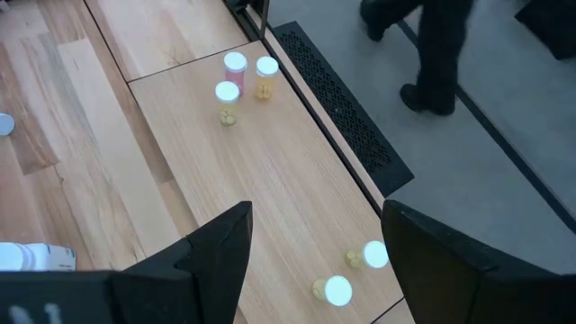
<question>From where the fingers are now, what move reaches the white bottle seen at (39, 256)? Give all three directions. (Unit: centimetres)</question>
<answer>25.1 cm left, 12.3 cm down and 12.9 cm forward</answer>
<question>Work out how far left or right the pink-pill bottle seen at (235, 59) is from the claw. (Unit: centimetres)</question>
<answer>7.9 cm left</answer>
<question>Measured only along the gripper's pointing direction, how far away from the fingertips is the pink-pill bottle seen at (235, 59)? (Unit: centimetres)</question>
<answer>27.5 cm</answer>
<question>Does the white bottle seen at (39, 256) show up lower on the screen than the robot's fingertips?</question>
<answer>yes</answer>
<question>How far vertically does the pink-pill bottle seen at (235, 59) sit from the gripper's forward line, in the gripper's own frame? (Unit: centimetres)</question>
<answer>5.0 cm up</answer>
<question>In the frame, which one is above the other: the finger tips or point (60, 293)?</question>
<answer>the finger tips</answer>
